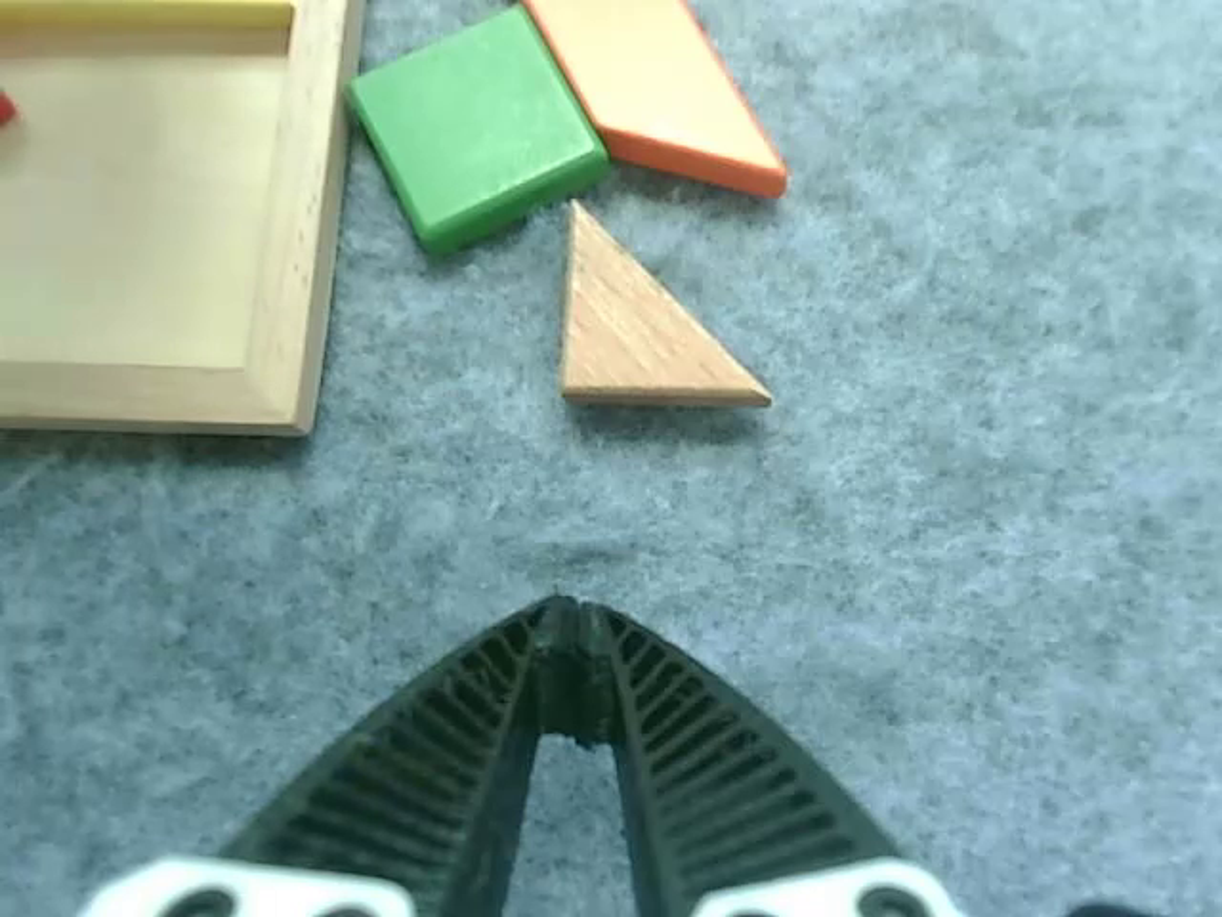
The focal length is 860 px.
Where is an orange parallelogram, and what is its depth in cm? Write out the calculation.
Location: (659, 86)
Opposite edges: (598, 131), (718, 57)
Span in the image = sqrt((718 - 598)^2 + (131 - 57)^2) = 141 px
True span ≈ 2.6 cm
Depth = focal length * true span / span in the image = 860 * 2.6 / 141 = 15.9 cm
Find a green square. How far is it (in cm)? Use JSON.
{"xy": [480, 125], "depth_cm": 15.3}
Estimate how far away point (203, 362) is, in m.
0.149
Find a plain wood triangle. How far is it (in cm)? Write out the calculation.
Location: (631, 335)
Opposite edges: (576, 400), (675, 299)
Span in the image = sqrt((675 - 576)^2 + (400 - 299)^2) = 141 px
True span ≈ 2.4 cm
Depth = focal length * true span / span in the image = 860 * 2.4 / 141 = 14.6 cm
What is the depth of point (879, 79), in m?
0.164
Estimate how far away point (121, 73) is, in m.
0.163
